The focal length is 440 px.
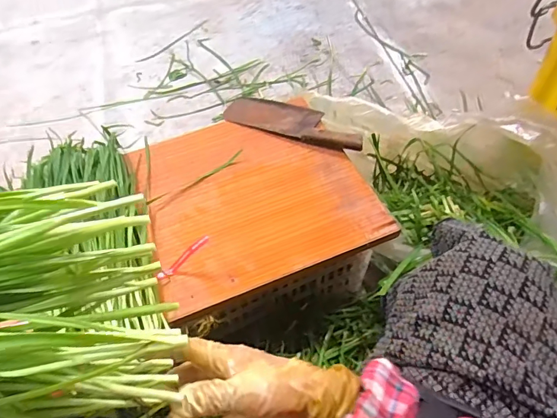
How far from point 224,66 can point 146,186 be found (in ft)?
2.929

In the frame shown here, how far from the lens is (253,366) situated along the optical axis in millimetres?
327

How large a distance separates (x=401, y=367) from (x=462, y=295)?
9.7 centimetres

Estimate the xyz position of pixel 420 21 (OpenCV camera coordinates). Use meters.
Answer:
(0.541, -0.715, 1.687)

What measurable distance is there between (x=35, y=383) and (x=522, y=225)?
3.112ft

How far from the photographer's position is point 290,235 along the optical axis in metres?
0.703

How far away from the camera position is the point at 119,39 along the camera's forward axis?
5.440 ft

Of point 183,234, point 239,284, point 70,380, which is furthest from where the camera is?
point 183,234

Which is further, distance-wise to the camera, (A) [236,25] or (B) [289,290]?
(A) [236,25]

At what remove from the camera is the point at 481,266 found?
457 mm

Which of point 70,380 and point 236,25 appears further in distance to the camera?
point 236,25

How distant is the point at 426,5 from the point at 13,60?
158.2cm

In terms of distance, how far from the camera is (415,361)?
0.444 m

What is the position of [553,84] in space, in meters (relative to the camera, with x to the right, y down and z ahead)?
(0.665, -0.301, 1.088)

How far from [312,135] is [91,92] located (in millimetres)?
975

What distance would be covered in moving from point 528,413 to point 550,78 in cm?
97.5

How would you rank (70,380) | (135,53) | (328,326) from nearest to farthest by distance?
(70,380), (328,326), (135,53)

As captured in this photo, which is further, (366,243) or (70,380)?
(366,243)

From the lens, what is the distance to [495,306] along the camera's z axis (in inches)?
16.93

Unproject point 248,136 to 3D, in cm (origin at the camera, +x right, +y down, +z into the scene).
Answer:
(-5.8, -13.6, 82.3)

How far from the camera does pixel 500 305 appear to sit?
429mm

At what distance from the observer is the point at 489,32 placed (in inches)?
61.75

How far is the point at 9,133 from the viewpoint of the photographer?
133.9cm
